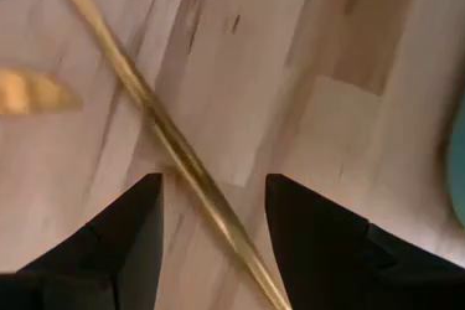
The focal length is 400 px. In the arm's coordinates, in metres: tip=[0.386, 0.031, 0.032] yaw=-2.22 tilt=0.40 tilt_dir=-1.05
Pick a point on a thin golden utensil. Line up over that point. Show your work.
Thin golden utensil: at (187, 169)
Spot straight below the gripper: (194, 170)
Offset right in the picture ≈ -0.002 m
Offset up in the picture ≈ 0.001 m
Picture right, in the arm's axes = (cos(yaw), sin(yaw)) = (cos(-2.22), sin(-2.22)) = (-0.605, -0.797)
Picture up, in the arm's axes = (-sin(yaw), cos(yaw)) = (0.797, -0.605)
Move = offset right * picture right + offset up * picture up = -0.002 * (-0.605, -0.797) + 0.001 * (0.797, -0.605) = (0.002, 0.001) m
New position = tip + move = (0.386, 0.031) + (0.002, 0.001) = (0.388, 0.032) m
Distance to move = sqrt(0.002^2 + 0.001^2) = 0.002 m
Lined up before the move (within 0.02 m)? 0.002 < 0.02, so yes
